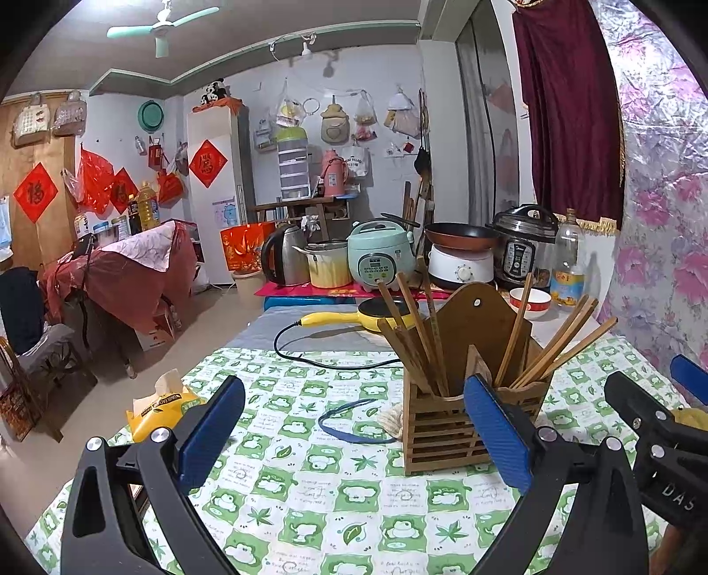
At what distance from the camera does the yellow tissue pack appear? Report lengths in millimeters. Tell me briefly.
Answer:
The yellow tissue pack has a depth from the camera of 251 millimetres.
